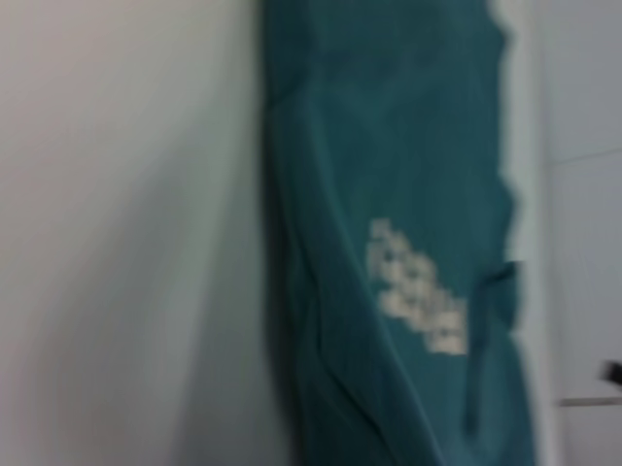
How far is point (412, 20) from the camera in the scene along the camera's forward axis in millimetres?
462

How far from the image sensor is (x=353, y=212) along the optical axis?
1.057ft

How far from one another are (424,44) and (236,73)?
0.899 ft

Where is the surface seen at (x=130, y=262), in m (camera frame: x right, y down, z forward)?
(-0.055, 0.008, 0.190)

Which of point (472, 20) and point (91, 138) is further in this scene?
point (472, 20)

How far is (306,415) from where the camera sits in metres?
0.245

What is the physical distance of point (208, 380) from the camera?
0.214 metres

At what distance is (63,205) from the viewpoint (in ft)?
0.561

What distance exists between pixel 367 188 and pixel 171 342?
17.7cm

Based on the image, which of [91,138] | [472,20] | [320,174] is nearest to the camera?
[91,138]

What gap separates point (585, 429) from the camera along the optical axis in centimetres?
79.2

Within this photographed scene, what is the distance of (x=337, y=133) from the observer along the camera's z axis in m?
0.302

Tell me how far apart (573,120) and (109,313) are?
3.073 feet

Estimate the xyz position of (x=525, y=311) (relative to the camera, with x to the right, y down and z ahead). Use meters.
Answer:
(0.256, 0.086, 0.691)

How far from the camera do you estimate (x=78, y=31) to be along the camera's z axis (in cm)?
18.3

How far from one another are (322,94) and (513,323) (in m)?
0.374

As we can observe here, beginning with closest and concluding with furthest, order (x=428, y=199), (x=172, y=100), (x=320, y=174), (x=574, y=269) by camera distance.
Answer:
1. (x=172, y=100)
2. (x=320, y=174)
3. (x=428, y=199)
4. (x=574, y=269)

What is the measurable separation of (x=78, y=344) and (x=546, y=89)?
0.992m

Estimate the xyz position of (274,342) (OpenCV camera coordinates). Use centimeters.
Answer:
(-1.3, 4.5, 25.2)

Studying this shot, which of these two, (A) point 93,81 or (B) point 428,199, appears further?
(B) point 428,199

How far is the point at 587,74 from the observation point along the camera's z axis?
0.966 m

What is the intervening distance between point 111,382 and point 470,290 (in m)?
0.382

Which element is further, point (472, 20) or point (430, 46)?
point (472, 20)
